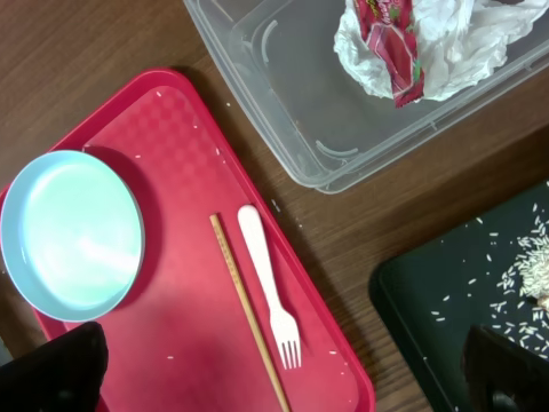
**Question:** Which of the two, the red wrapper at <396, 46> or the surface at <1, 68>, is further from the camera?
**Answer:** the surface at <1, 68>

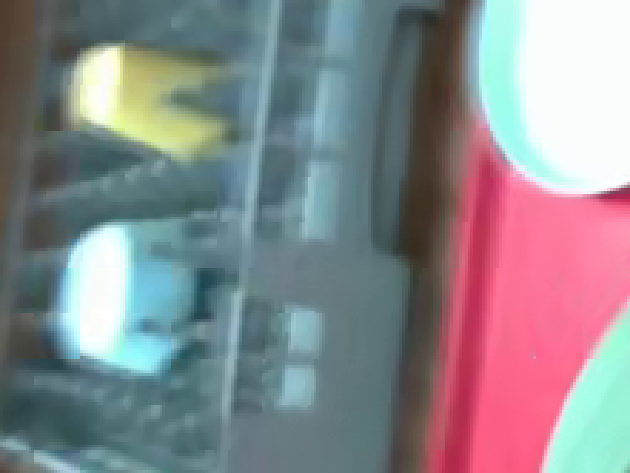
**Question:** Which of the two, the surface at <323, 468> or the surface at <4, 437>, is further from the camera?
**Answer:** the surface at <4, 437>

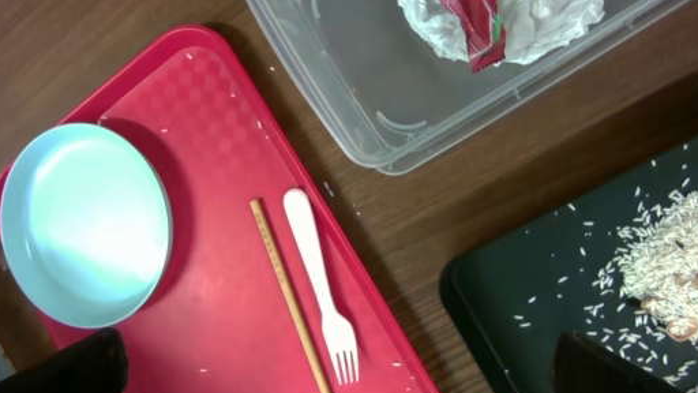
**Question:** Which of the two, the pale blue plate at <85, 223> or the white fork at <319, 279>, is further from the camera?
**Answer:** the pale blue plate

